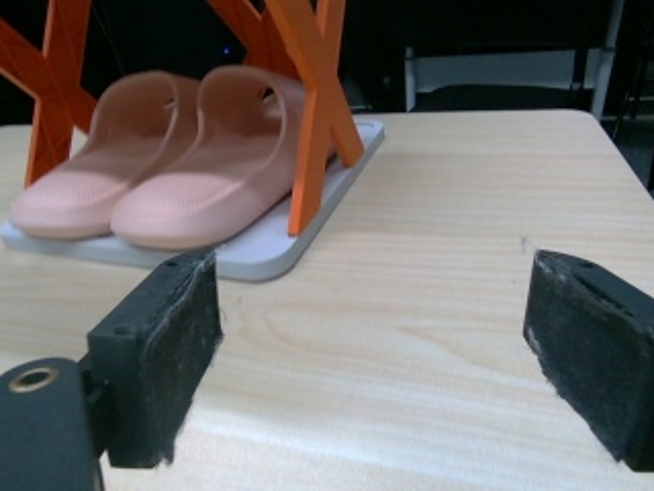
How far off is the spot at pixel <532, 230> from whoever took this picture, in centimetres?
Close to 26.8 cm.
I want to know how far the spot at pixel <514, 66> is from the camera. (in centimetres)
I'd estimate 172.9 cm.
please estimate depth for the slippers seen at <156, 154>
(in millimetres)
344 mm or so.
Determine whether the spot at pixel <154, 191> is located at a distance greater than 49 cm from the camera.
No
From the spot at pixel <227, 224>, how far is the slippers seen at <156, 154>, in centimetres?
I'd say 11.9 cm.
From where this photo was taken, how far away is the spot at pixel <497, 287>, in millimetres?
Estimated at 227 mm.
